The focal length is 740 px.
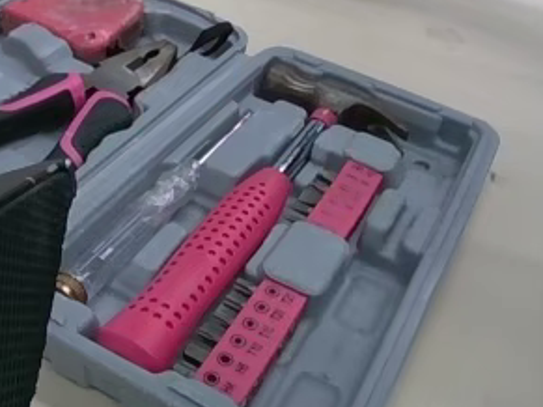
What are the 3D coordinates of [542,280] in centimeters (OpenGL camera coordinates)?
(10.4, -2.9, -28.9)

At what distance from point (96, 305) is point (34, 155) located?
0.08m

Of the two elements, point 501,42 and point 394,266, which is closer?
point 394,266

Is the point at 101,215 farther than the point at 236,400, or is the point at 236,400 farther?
the point at 101,215

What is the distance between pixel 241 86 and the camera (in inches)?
12.98

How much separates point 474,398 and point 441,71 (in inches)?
8.48

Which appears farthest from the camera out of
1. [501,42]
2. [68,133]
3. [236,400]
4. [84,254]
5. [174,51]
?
[501,42]

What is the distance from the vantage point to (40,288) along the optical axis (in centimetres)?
9.2

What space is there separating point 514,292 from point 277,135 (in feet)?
0.36

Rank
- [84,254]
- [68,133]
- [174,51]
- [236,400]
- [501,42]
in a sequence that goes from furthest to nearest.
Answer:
[501,42] > [174,51] > [68,133] > [84,254] > [236,400]

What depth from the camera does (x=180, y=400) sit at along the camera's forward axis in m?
0.20

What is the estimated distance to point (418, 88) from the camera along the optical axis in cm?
39.0

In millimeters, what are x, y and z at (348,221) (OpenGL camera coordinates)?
(28, -6, -272)

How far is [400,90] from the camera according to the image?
1.120 feet

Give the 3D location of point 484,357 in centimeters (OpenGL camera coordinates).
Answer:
(7.2, -5.1, -25.7)

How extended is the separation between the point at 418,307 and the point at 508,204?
100 millimetres

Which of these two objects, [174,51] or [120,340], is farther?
[174,51]

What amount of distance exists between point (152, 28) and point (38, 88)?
0.09 m

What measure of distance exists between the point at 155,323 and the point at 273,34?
23.7 centimetres

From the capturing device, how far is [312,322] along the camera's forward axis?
24.0cm

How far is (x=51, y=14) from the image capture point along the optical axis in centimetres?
34.4

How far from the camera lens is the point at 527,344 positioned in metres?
0.26

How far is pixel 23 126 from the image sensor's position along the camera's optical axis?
0.935 ft
